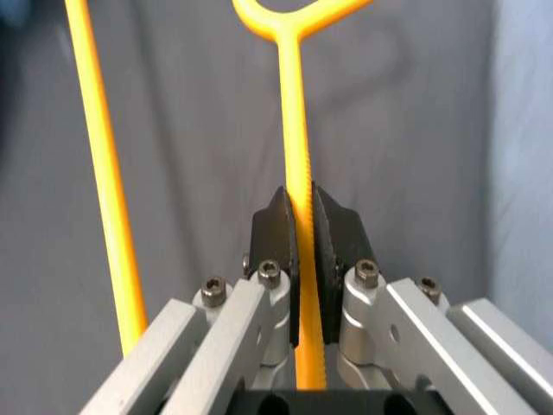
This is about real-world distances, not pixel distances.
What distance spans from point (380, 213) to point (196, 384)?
16.3cm

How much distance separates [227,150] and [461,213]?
0.167m

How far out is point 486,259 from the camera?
18.8cm

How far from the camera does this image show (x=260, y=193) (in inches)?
7.84

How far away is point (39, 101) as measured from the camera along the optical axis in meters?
0.213

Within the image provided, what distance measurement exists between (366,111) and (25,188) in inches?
10.02

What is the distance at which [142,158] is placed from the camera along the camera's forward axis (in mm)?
207

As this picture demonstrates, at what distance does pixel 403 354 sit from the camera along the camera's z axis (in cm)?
6.9

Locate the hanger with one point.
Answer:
(294, 130)

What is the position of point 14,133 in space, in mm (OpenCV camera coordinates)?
(-195, -41, 207)

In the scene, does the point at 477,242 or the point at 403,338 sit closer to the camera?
the point at 403,338

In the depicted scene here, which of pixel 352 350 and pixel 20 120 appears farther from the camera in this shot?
pixel 20 120

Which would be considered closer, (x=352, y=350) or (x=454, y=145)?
(x=352, y=350)

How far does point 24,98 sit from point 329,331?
25.9cm

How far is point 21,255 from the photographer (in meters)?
0.199

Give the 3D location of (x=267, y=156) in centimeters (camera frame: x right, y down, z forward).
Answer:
(-0.5, -2.8, 20.4)

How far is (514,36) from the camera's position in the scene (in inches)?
7.45

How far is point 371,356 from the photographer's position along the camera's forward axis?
0.285 ft
